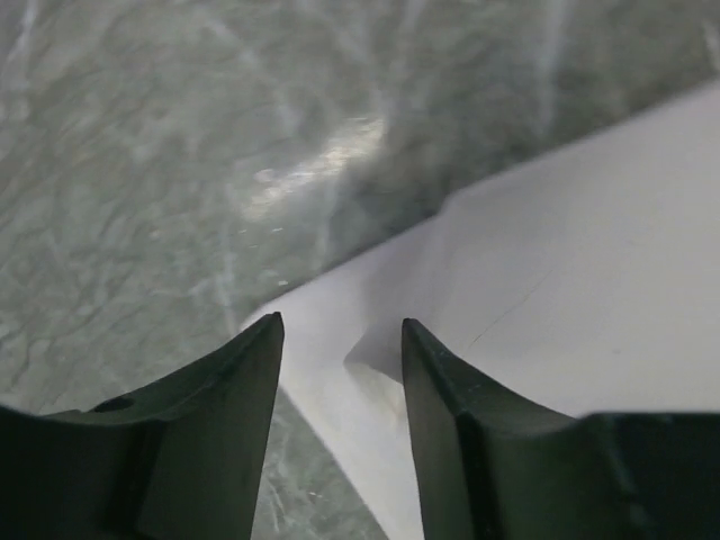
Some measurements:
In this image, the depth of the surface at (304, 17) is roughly 0.178 metres.
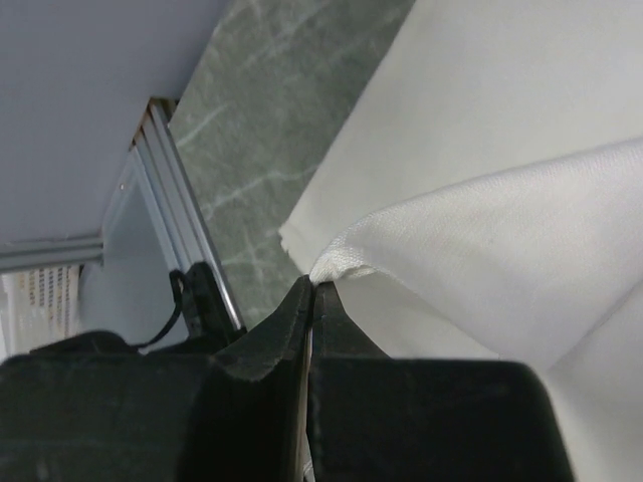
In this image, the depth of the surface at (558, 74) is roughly 0.172 metres.
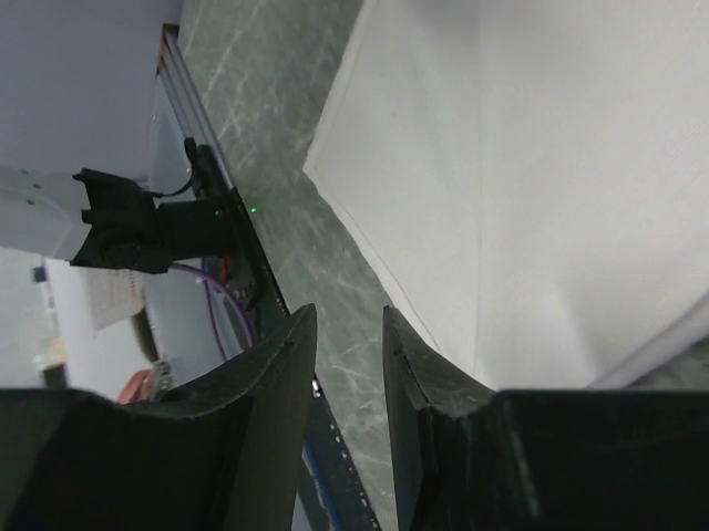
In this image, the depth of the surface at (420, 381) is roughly 0.083 metres.
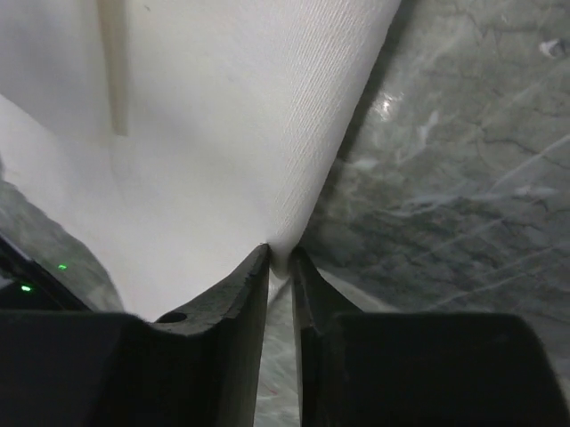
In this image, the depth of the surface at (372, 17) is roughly 0.092 metres.
